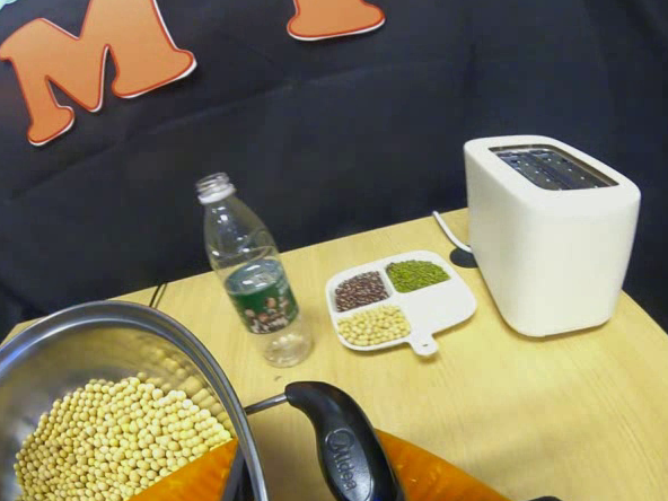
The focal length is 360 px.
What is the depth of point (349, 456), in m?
0.104
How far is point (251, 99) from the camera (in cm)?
49.6
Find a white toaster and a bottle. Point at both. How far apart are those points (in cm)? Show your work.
White toaster: pixel (550, 198), depth ≈ 20.6 cm
Bottle: pixel (243, 254), depth ≈ 28.7 cm
Difference across the image ≈ 22.6 cm
Depth difference = 28.7 - 20.6 = 8.1 cm
Distance = √(difference across the image² + depth difference²) = √(22.6² + 8.1²) = 24.0 cm
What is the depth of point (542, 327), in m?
0.265
